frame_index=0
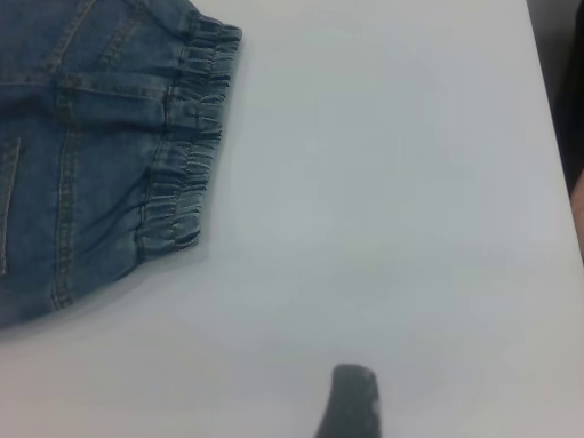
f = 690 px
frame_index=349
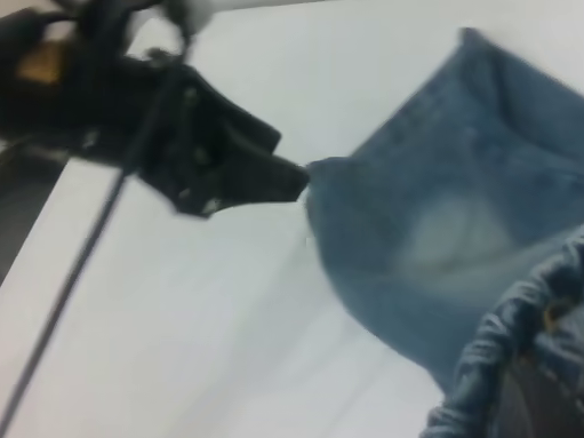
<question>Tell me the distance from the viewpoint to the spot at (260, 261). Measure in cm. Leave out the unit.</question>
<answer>58.4</answer>
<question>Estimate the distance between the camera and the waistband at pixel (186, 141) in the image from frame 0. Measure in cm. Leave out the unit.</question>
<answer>50.8</answer>
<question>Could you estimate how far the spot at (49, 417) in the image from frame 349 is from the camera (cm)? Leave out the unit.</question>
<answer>72.6</answer>
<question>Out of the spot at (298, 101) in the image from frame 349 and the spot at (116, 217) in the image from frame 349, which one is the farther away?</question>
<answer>spot at (116, 217) in the image from frame 349</answer>
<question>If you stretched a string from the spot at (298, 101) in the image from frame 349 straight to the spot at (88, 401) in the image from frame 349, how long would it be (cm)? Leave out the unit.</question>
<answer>35.6</answer>
